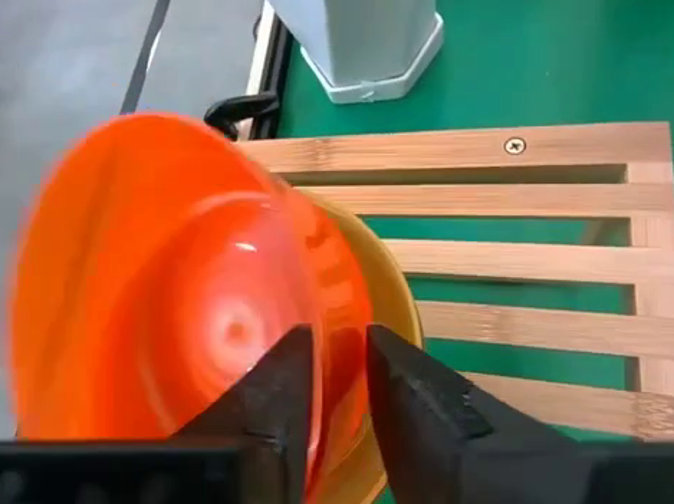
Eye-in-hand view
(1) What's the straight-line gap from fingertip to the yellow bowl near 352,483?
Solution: 35 millimetres
